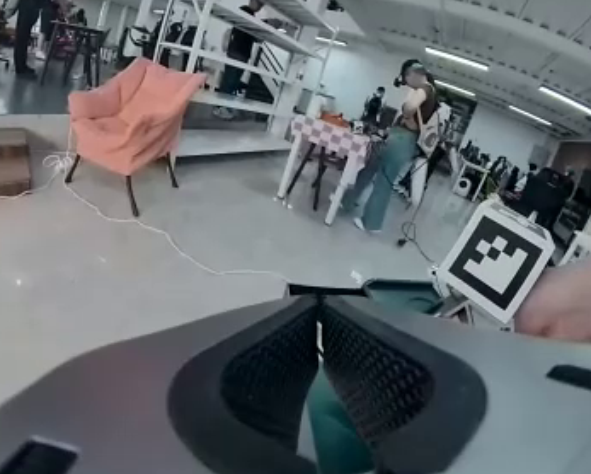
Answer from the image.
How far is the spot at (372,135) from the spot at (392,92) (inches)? About 116.9 inches apart.
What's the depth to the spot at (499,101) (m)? Looks like 3.497 meters.
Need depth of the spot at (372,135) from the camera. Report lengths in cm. Somewhere near 190.0 centimeters.
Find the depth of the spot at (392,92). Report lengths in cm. Roughly 397.4 centimeters from the viewpoint.
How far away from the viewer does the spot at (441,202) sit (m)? Looks like 3.826 meters.
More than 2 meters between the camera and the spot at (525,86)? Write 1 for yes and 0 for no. 1
